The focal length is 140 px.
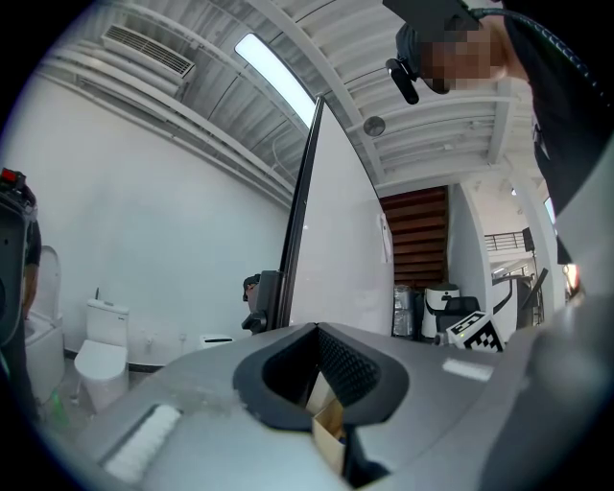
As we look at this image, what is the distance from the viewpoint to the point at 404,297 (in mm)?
2040

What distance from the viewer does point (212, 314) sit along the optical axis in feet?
5.197

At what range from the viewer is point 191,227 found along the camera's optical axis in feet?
5.115

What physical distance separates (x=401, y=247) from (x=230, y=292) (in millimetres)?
3059

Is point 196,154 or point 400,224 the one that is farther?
point 400,224

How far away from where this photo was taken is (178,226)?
1.436m

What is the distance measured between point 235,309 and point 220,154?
2251 millimetres

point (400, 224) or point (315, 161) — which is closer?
point (315, 161)

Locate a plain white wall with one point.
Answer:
(144,221)

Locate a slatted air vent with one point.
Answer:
(150,54)

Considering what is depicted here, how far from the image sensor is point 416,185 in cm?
166.7

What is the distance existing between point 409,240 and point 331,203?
8.929 feet

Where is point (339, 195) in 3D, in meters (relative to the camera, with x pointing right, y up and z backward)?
(0.068, 0.124, -0.328)

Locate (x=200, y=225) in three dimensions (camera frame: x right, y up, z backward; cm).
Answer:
(-146.6, 29.0, -164.5)

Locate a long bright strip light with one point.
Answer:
[278,69]

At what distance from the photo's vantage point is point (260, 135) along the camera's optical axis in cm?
165.1

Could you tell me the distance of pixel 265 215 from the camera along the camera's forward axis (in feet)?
8.044

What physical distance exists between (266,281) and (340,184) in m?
0.298

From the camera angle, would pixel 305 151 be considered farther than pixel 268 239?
No

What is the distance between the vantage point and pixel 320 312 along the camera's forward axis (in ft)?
0.747
